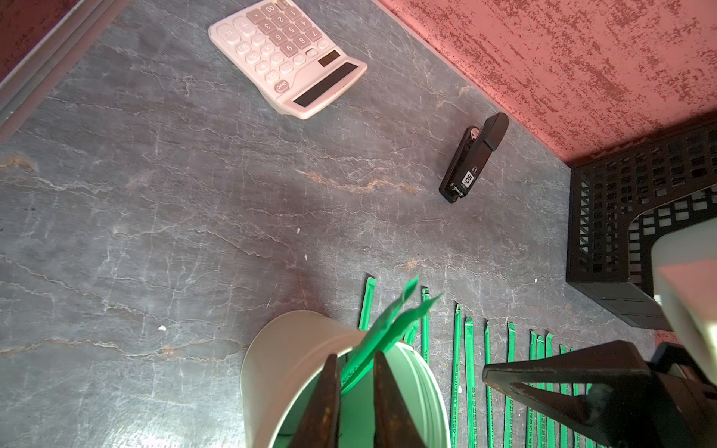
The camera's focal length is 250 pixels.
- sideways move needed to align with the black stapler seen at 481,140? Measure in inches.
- Approximately 7.5 inches right.
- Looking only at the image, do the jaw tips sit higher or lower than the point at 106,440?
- In the image, the jaw tips appear higher than the point at 106,440.
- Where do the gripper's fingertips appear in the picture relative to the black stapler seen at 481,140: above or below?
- The gripper's fingertips appear below the black stapler seen at 481,140 in the picture.
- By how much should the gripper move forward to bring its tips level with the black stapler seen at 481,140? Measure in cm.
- About 32.7 centimetres along the axis.
